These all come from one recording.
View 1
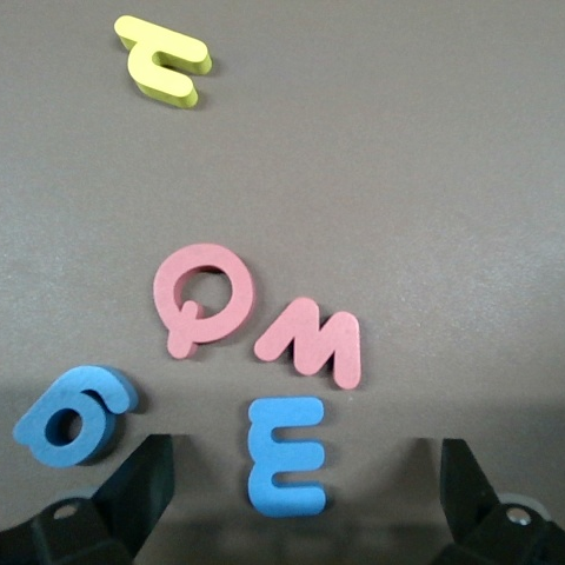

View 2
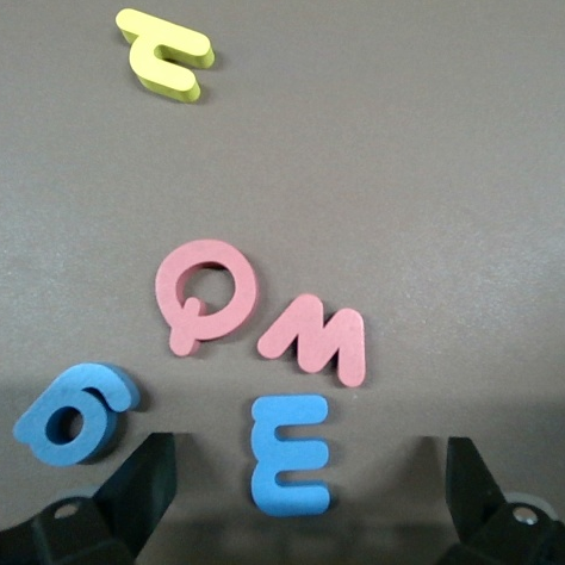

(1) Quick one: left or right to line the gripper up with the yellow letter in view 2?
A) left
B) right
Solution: A
